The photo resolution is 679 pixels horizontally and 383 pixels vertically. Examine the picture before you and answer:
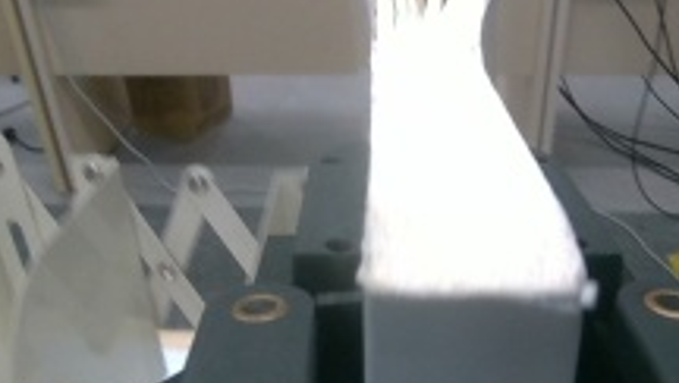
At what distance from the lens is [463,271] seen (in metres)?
0.071

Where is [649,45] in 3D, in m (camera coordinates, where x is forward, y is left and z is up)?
(1.458, -0.682, 0.322)

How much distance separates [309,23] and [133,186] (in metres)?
0.661

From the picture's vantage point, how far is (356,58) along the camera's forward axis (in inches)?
60.95

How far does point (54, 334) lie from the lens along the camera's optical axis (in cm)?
26.4

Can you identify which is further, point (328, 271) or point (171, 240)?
point (171, 240)

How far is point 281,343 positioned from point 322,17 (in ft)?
4.878

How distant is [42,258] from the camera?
252 mm

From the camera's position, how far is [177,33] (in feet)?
5.102

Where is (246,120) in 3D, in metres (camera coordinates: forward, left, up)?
(2.115, 0.283, 0.220)

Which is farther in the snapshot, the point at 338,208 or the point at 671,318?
the point at 338,208

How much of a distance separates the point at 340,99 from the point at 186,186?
6.445 ft

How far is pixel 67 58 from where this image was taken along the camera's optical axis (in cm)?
162.2

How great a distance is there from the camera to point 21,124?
6.988ft

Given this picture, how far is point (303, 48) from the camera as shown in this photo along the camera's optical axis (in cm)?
154.6

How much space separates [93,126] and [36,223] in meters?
1.614
